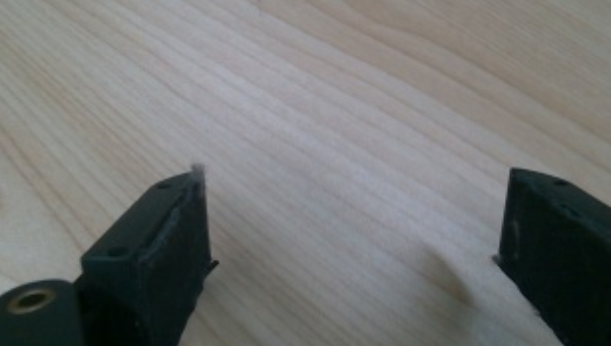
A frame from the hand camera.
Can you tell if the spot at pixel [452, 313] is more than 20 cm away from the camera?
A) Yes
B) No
B
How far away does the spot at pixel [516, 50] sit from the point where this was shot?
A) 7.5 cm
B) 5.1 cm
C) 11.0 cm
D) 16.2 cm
D
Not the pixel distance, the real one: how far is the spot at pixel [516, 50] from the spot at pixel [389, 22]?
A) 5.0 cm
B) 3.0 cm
A
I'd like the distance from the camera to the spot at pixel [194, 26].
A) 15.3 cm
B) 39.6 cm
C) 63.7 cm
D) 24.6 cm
A
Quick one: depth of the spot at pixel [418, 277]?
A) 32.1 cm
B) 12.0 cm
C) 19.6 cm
B
